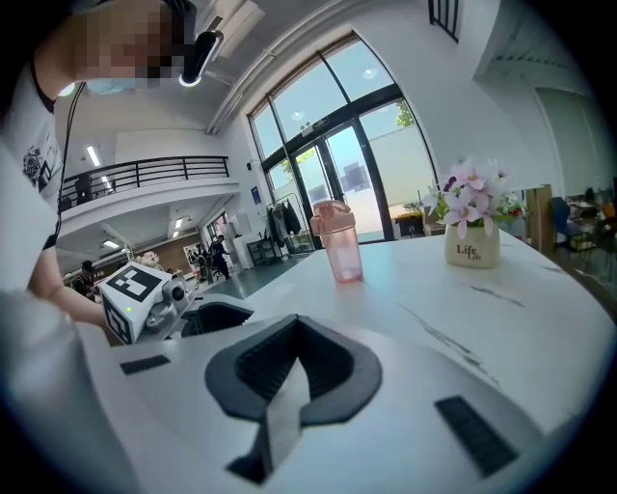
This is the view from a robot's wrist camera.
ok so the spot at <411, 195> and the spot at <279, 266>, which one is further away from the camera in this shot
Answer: the spot at <279, 266>
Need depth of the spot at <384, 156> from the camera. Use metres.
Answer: 1.97 metres
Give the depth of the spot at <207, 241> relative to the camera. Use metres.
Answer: 4.91 metres
